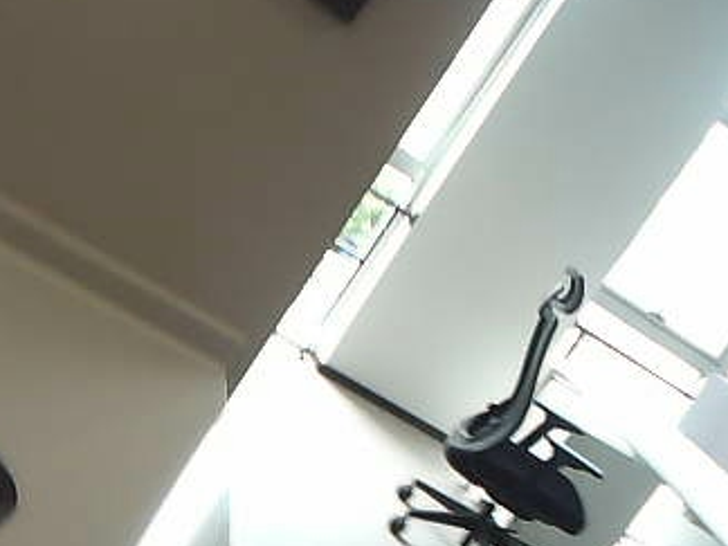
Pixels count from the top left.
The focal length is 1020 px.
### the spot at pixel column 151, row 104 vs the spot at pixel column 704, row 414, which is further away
the spot at pixel column 704, row 414

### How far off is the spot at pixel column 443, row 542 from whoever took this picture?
approximately 3.33 m

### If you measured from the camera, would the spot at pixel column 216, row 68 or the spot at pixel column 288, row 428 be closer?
the spot at pixel column 216, row 68

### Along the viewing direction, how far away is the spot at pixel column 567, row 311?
approximately 3.33 m

